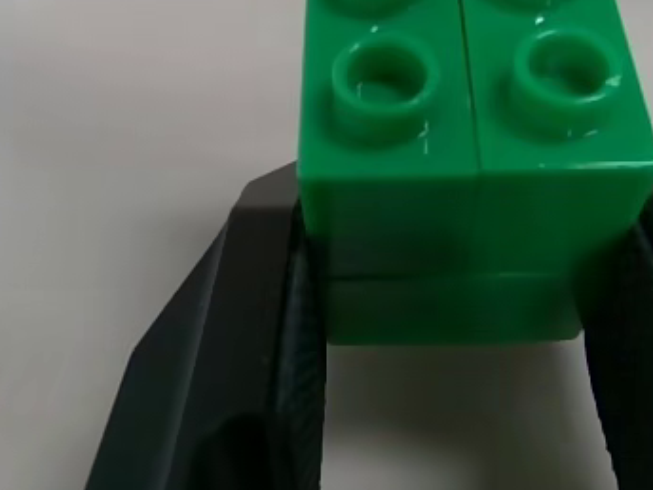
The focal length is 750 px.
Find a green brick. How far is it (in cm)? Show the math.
Position in the image: (388, 162)
Endpoints: (302, 99), (469, 99)
Size in pixels = 469 - 302 = 167 px
Physical size ≈ 1.6 cm
Depth = focal length · physical size / size in pixels = 750 · 1.6 / 167 = 7.2 cm
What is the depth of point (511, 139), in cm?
7.0
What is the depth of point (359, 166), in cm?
6.9
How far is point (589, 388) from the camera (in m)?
0.09
